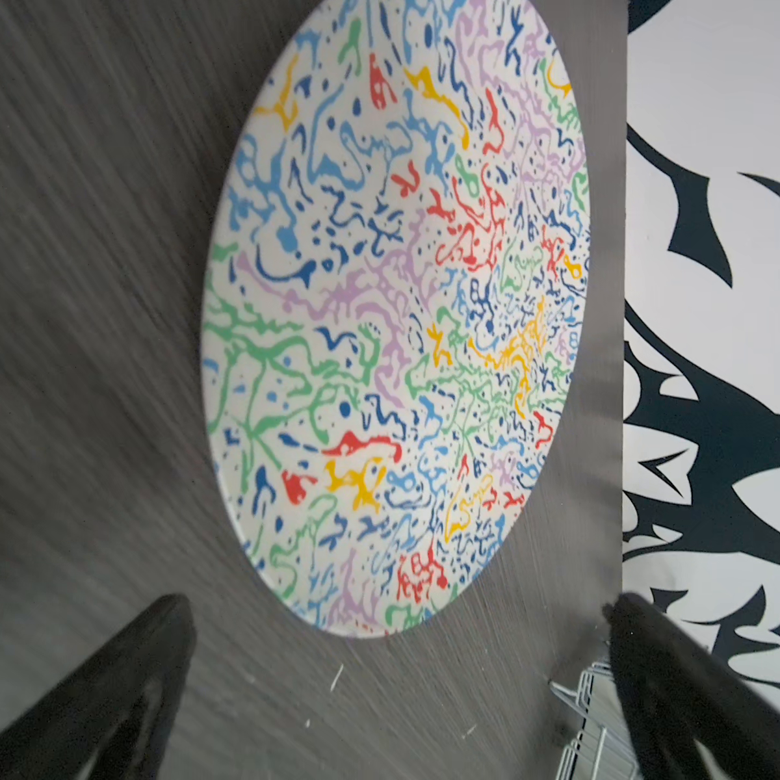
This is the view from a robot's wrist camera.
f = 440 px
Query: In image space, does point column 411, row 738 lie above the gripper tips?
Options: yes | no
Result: no
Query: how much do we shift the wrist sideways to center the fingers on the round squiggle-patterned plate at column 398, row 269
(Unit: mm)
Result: right by 4 millimeters
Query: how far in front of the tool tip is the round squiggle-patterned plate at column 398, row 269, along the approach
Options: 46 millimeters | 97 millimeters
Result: 97 millimeters
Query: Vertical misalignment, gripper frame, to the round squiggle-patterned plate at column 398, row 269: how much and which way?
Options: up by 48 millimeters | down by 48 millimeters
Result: up by 48 millimeters
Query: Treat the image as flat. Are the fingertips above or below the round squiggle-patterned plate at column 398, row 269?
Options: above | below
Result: below
